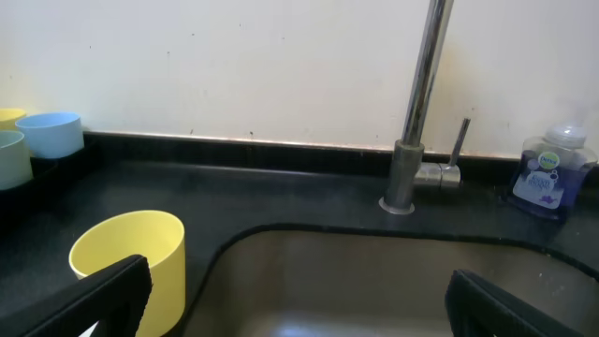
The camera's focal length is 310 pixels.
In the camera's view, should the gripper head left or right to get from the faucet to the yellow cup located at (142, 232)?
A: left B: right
A
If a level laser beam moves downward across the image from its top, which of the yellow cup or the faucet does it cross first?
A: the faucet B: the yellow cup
A
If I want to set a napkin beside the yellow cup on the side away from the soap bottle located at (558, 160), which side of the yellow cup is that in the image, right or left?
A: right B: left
B
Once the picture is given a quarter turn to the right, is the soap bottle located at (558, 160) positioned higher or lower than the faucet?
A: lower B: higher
A
